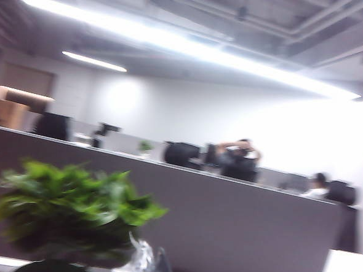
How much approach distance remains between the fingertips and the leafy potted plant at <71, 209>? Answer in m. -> Around 0.225 metres forward.
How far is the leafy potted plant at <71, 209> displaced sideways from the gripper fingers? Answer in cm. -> Roughly 14.0 centimetres left.
